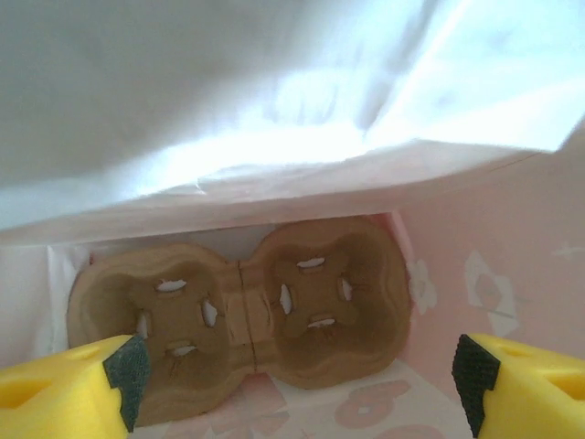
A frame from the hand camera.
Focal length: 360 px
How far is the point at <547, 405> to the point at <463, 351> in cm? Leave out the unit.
2.8
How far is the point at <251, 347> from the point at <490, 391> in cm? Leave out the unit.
17.5
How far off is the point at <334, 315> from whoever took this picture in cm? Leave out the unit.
26.8
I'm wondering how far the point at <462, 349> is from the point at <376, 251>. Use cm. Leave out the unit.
16.6
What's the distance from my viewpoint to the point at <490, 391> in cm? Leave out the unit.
7.7
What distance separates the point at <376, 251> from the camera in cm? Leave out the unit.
25.5
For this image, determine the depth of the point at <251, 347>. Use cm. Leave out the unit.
23.2
